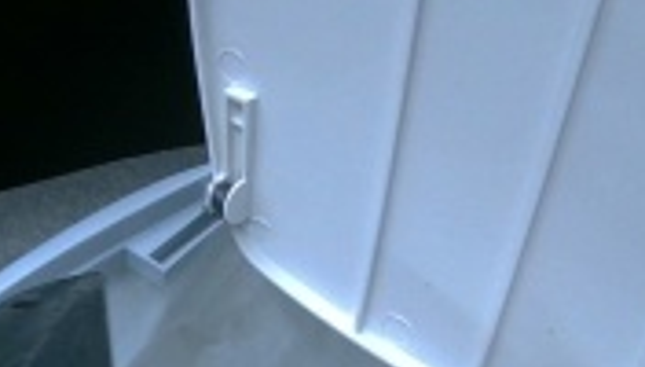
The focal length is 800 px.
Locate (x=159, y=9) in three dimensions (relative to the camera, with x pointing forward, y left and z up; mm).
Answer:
(1261, 249, 264)

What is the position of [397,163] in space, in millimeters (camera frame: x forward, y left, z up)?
(172, -16, 4)

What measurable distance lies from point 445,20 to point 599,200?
44 mm

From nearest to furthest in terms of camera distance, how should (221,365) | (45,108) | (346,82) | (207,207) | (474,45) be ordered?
(474,45)
(346,82)
(207,207)
(221,365)
(45,108)

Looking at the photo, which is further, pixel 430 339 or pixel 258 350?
pixel 258 350

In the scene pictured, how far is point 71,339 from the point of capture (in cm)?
8.4

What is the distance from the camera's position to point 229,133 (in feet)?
0.65

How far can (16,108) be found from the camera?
1272 mm

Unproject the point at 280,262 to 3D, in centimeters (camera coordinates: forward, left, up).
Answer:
(20.7, 1.1, -2.1)

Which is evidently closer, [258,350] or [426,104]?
[426,104]

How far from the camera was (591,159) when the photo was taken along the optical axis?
0.15m

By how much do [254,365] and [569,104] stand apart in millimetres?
144

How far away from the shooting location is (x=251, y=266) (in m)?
0.22

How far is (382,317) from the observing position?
0.19 metres

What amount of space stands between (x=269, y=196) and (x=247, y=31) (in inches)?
1.62

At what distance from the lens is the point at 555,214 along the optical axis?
15.6cm

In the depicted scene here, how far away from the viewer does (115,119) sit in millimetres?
1344

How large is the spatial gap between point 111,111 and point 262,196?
118.9cm

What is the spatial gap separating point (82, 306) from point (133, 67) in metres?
1.26

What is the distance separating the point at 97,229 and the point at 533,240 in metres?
0.10

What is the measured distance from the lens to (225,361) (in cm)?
24.5

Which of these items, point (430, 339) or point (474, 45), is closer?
point (474, 45)

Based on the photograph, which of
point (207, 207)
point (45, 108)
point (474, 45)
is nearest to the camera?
point (474, 45)
